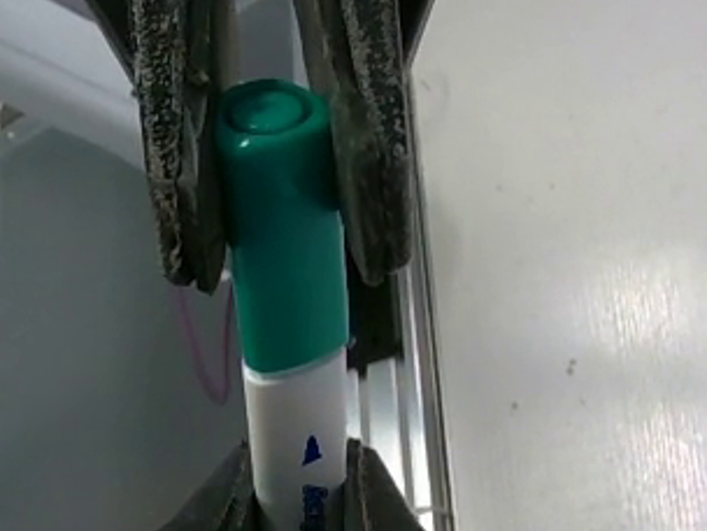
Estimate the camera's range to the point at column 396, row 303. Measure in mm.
608 millimetres
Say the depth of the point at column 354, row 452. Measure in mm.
133 millimetres
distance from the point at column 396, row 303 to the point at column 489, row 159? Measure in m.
0.113 metres
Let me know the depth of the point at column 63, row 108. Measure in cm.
47.2 centimetres
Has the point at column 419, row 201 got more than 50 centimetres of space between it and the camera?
yes
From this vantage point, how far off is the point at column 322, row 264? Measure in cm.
9.7 centimetres
